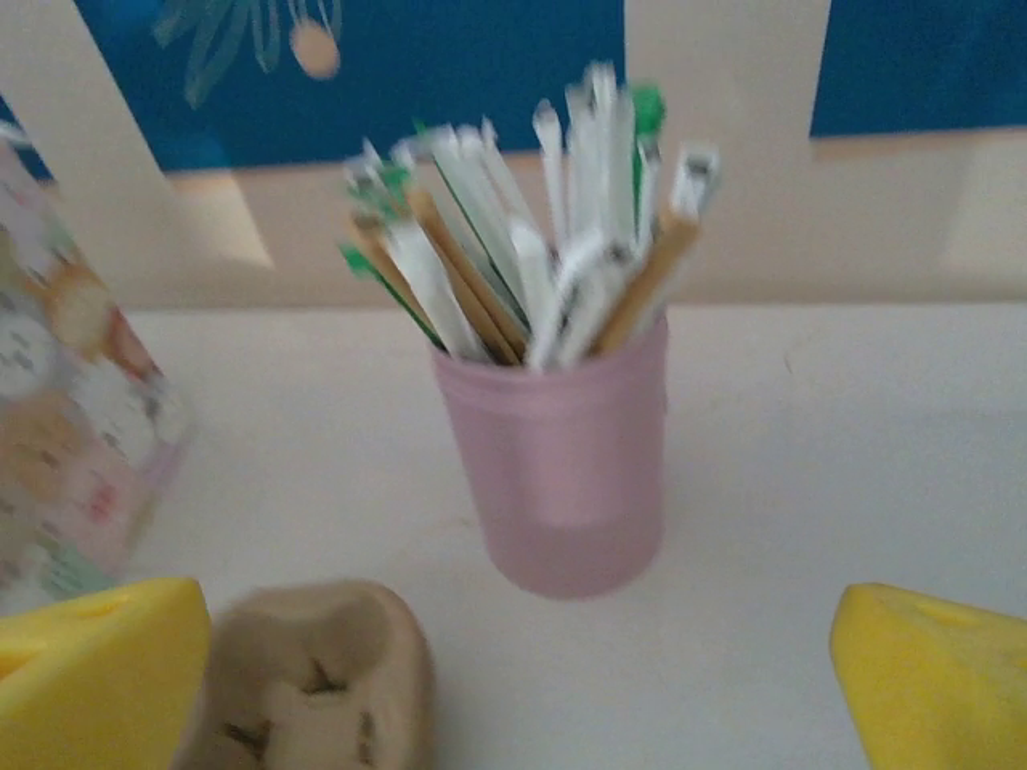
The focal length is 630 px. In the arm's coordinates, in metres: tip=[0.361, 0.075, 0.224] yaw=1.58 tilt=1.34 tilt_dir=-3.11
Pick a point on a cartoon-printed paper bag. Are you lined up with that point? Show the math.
Cartoon-printed paper bag: pixel (93, 424)
Going straight down, the gripper lands: below the image
Error right in the image ≈ -0.272 m
Error up in the image ≈ 0.219 m
Image right, in the arm's axes = (cos(yaw), sin(yaw)) = (cos(1.58), sin(1.58)) = (-0.009, 1.000)
Image up, in the arm's axes = (-sin(yaw), cos(yaw)) = (-1.000, -0.009)
Move = error right × image right + error up × image up = -0.272 × (-0.009, 1.000) + 0.219 × (-1.000, -0.009) = (-0.217, -0.274) m
Goal = tip + move = (0.361, 0.075) + (-0.217, -0.274) = (0.144, -0.199) m
Distance to move = √((-0.217)² + (-0.274)²) = 0.350 m
Lined up (within 0.02 m)? 0.350 ≥ 0.02, so no
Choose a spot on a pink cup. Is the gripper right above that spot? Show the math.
Pink cup: pixel (562, 448)
Going straight down, the gripper lands: below the image
Error right in the image ≈ 0.007 m
Error up in the image ≈ 0.135 m
Image right, in the arm's axes = (cos(yaw), sin(yaw)) = (cos(1.58), sin(1.58)) = (-0.009, 1.000)
Image up, in the arm's axes = (-sin(yaw), cos(yaw)) = (-1.000, -0.009)
Move = error right × image right + error up × image up = 0.007 × (-0.009, 1.000) + 0.135 × (-1.000, -0.009) = (-0.135, 0.006) m
Goal = tip + move = (0.361, 0.075) + (-0.135, 0.006) = (0.226, 0.081) m
Distance to move = √((-0.135)² + 0.006²) = 0.135 m
Lined up (within 0.02 m)? 0.135 ≥ 0.02, so no
